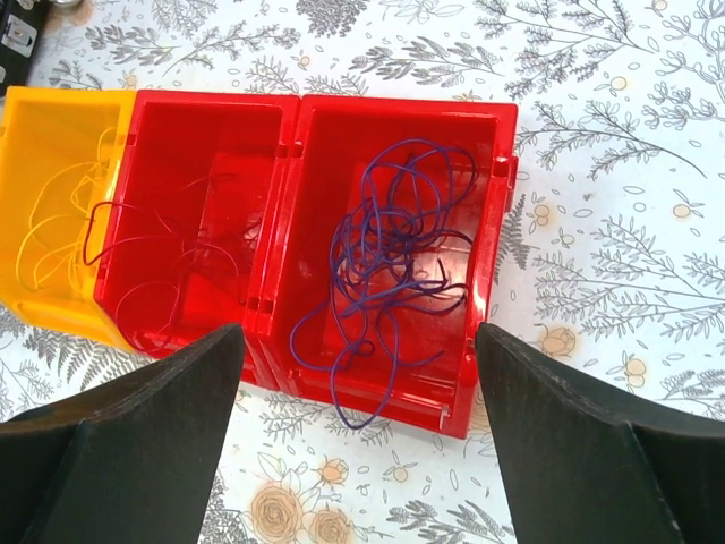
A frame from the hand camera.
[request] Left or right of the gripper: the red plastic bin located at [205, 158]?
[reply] left
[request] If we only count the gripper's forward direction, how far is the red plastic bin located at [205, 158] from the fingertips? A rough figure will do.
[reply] 21cm
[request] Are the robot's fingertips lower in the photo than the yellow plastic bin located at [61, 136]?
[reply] yes
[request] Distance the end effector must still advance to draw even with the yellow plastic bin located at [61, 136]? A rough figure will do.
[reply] 23cm
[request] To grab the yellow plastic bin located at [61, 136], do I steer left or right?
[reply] left
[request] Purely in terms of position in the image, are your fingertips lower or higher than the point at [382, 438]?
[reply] higher
